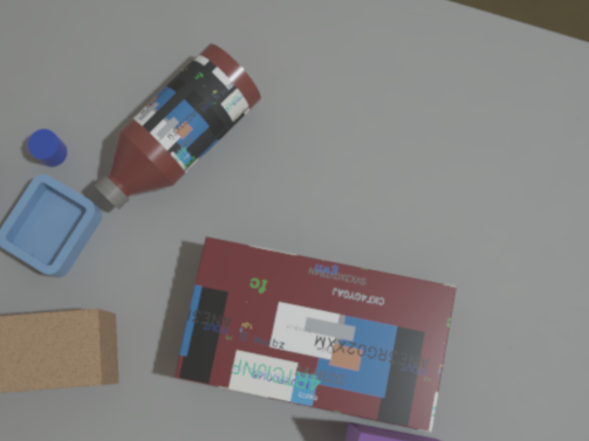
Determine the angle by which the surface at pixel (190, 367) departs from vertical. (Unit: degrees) 90°.
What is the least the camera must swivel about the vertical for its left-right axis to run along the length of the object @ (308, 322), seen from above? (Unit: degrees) 11°.
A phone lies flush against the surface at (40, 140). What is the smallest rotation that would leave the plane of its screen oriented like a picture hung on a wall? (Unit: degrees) 90°.
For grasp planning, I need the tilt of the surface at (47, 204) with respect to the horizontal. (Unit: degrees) 0°.
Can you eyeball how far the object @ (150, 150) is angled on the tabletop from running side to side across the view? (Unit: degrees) 46°.
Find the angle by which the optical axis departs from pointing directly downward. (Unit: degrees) 12°.
